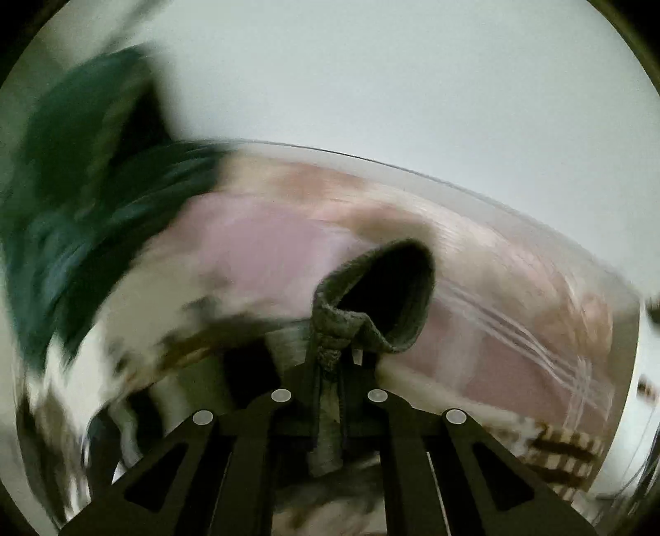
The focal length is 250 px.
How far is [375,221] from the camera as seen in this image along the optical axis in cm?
15.7

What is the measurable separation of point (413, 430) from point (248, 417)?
4.4cm

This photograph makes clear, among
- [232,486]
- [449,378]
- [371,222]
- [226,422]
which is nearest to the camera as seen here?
[232,486]

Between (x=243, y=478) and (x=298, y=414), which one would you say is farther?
(x=298, y=414)

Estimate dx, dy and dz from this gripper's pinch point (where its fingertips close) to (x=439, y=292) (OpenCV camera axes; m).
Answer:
(0.061, -0.030, 0.002)

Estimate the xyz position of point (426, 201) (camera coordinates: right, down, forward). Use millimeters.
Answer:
(68, -53, 157)

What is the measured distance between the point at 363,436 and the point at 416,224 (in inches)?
5.04

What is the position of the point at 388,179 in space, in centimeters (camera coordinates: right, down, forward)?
(4.6, -7.4, 17.3)

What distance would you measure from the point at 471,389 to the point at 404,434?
75 mm

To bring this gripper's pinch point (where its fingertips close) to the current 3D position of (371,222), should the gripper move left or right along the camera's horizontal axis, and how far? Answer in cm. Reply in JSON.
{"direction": "right", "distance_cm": 2.7}

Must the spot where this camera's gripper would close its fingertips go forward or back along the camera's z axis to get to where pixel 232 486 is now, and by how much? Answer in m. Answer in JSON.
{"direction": "back", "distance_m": 0.091}

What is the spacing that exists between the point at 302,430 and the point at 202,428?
0.027 meters

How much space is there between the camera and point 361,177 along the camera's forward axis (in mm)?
177

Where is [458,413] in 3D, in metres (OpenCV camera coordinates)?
(0.038, 0.039, 0.059)

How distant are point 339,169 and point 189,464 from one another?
7.78 inches

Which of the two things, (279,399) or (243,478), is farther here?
(279,399)

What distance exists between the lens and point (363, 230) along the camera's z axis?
0.156 m

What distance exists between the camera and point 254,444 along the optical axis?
0.166 feet

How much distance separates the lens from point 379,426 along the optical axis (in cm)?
6.1

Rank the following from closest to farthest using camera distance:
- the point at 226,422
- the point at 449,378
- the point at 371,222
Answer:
1. the point at 226,422
2. the point at 449,378
3. the point at 371,222

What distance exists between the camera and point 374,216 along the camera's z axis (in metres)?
0.159

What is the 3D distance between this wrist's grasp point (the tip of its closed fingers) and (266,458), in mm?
82

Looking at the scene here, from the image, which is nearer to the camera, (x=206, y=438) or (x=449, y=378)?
(x=206, y=438)

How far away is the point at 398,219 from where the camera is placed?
15.5cm

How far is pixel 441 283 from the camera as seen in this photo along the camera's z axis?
13.2 cm

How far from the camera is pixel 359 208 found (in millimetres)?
164
